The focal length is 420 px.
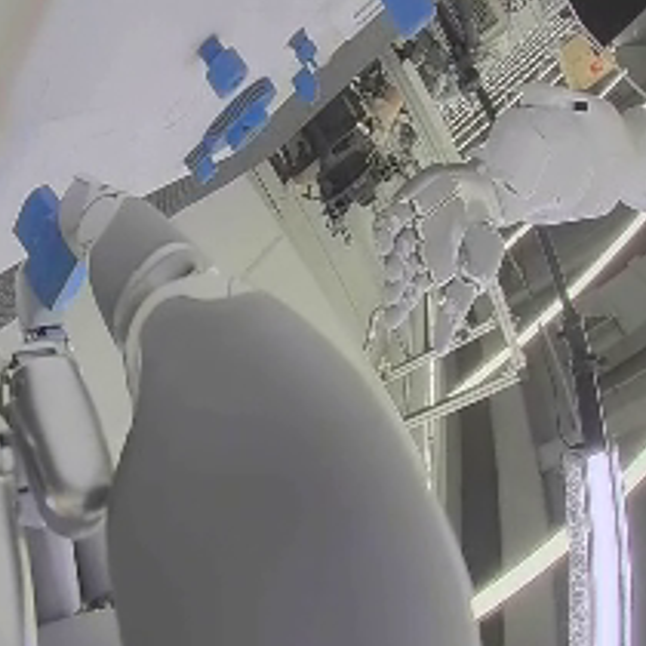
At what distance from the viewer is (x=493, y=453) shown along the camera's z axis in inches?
112.42

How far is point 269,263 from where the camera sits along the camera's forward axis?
1.488m

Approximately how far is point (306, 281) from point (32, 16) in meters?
1.441

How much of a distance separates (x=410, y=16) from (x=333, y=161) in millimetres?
1996

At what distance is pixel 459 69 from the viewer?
85.8cm

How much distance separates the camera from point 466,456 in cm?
293.1

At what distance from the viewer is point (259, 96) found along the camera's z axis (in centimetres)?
27.8

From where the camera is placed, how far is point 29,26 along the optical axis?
0.212 ft

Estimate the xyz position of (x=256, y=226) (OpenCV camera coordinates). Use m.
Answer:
(-0.224, -0.274, 1.460)

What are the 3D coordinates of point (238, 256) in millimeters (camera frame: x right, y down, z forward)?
(-290, -187, 1444)

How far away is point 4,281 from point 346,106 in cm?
194.8

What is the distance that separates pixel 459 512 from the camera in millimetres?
2726

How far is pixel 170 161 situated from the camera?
0.275 m

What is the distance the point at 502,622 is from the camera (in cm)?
226.3

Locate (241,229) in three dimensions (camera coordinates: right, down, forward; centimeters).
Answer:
(-27.3, -26.2, 142.5)
